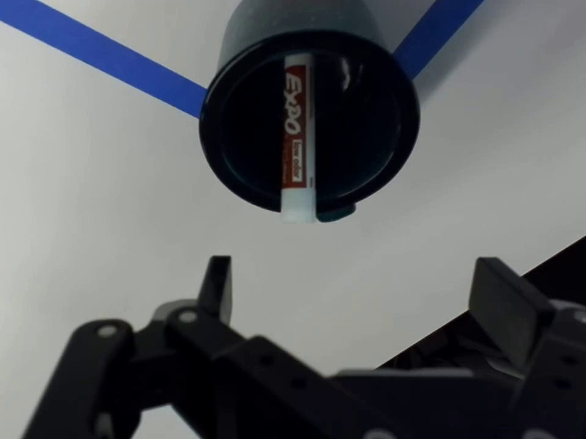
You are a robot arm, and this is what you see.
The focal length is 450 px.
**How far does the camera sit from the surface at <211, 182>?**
Somewhere near 35.1cm.

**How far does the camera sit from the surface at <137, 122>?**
Somewhere near 30.9cm.

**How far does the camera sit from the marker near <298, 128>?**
Somewhere near 23.1cm.

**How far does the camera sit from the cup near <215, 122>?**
Somewhere near 20.9cm.

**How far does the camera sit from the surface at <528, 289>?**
Somewhere near 13.5cm.

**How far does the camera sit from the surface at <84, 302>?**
Somewhere near 45.6cm.

